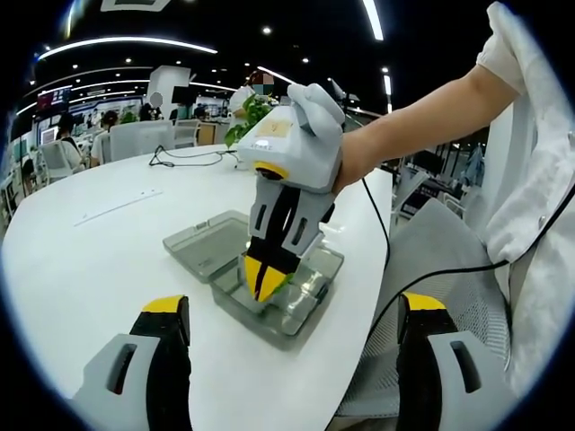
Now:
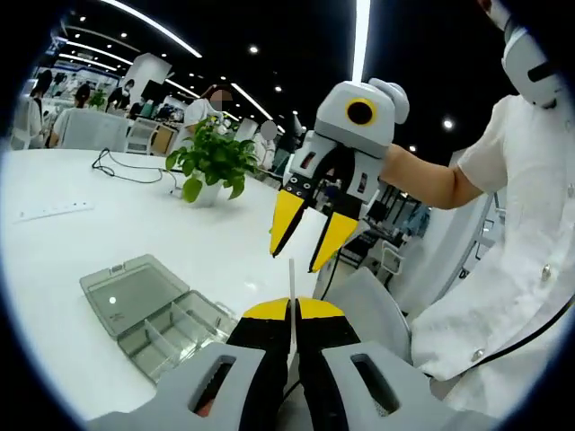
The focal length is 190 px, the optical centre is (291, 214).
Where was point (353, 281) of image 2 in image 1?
[422, 213]
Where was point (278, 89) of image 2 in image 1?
[305, 60]
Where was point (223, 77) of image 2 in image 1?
[247, 64]
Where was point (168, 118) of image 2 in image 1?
[205, 116]
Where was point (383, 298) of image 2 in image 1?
[452, 220]
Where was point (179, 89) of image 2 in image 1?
[206, 87]
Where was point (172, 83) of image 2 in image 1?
[198, 84]
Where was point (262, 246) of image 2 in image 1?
hidden
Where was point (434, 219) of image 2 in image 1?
[489, 164]
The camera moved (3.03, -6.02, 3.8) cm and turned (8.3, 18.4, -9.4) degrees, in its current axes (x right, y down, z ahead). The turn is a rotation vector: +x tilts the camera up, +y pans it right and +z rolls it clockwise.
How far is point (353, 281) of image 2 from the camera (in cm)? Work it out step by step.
Same point in image 1: (422, 213)
Lens distortion: too large to triangulate
Estimated depth ≈ 38.6 cm
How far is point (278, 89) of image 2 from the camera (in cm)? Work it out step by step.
Same point in image 1: (305, 60)
Lens distortion: too large to triangulate
Estimated depth ≈ 386.2 cm
